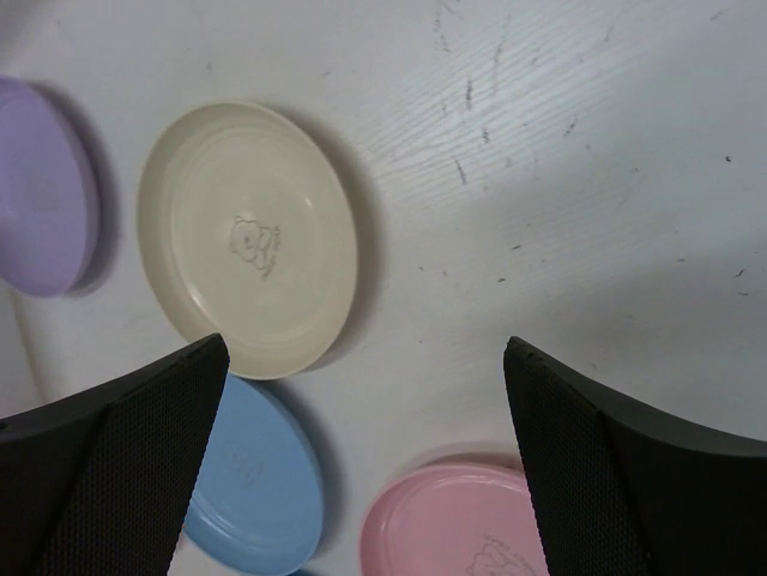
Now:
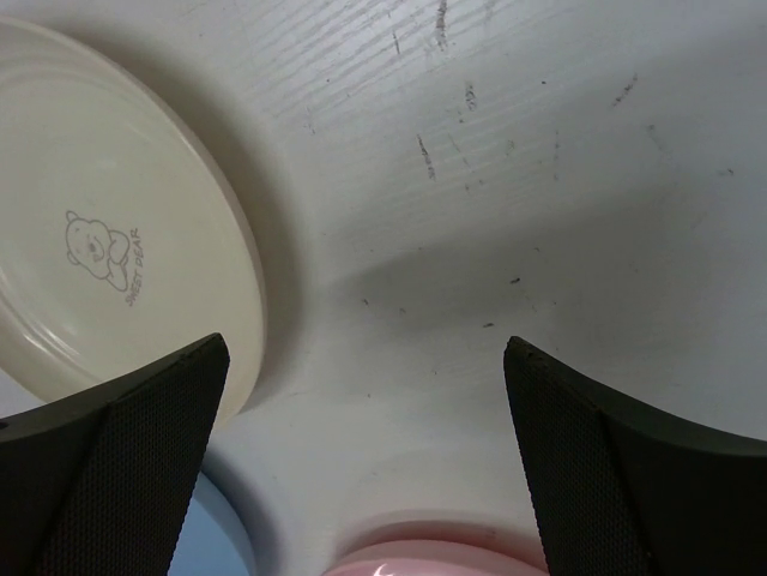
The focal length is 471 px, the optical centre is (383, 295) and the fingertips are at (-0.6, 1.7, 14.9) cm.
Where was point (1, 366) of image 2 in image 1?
[167, 317]
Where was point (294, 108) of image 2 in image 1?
[384, 147]
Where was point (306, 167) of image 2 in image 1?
[389, 181]
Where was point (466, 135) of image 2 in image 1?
[483, 158]
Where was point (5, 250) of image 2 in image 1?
[189, 244]
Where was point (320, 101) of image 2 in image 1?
[399, 142]
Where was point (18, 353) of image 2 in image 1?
[179, 309]
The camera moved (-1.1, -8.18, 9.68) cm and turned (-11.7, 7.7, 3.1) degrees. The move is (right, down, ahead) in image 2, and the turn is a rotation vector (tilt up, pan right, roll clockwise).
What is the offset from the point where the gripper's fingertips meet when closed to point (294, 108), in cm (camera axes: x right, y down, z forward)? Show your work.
In image 1: (384, 147)
Lens distortion: small
With the camera's turn undone = (384, 147) rotated by (11.7, -7.7, -3.1) degrees = (306, 32)
Parallax in y = 32 - 108 = -76 px
Pixels from centre = 32 - 295 = -263 px
Depth = (focal length * move down - pixels from centre * move ahead) / parallax = (471 * (-8.18) - (-263) * 9.68) / (-76) = (-3852.78 - (-2545.84)) / (-76) = -1306.94 / (-76) = 17.2 cm
Right of the camera = (x - centre x) * depth / focal length = (294 - 383) * 17.2 / 471 = -3.3 cm
Down from the camera = (y - centre y) * depth / focal length = (108 - 295) * 17.2 / 471 = -6.8 cm
Offset = (right, down, depth) - fingertips = (-3.3, -6.8, 17.2) - (-0.6, 1.7, 14.9) = (-2.7, -8.5, 2.3) cm
Would the fingertips close on that exact spot? no
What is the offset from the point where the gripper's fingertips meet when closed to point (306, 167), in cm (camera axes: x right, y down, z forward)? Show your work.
In image 1: (389, 181)
Lens distortion: small
With the camera's turn undone = (389, 181) rotated by (11.7, -7.7, -3.1) degrees = (314, 72)
Parallax in y = 72 - 167 = -95 px
Pixels from centre = 72 - 295 = -223 px
Depth = (focal length * move down - pixels from centre * move ahead) / parallax = (471 * (-8.18) - (-223) * 9.68) / (-95) = (-3852.78 - (-2158.64)) / (-95) = -1694.14 / (-95) = 17.8 cm
Right of the camera = (x - centre x) * depth / focal length = (306 - 383) * 17.8 / 471 = -2.9 cm
Down from the camera = (y - centre y) * depth / focal length = (167 - 295) * 17.8 / 471 = -4.8 cm
Offset = (right, down, depth) - fingertips = (-2.9, -4.8, 17.8) - (-0.6, 1.7, 14.9) = (-2.3, -6.5, 2.9) cm
Would the fingertips close on that exact spot? no
